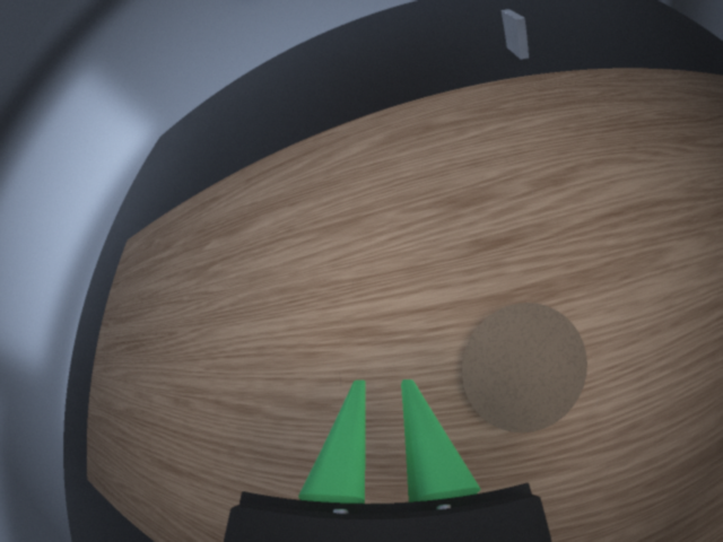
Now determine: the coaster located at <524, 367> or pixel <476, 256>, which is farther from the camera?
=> Pixel <476, 256>
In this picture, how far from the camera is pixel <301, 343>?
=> 24.6 cm
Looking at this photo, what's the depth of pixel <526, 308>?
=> 18.2 cm
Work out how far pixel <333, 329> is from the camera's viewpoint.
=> 24.0 cm
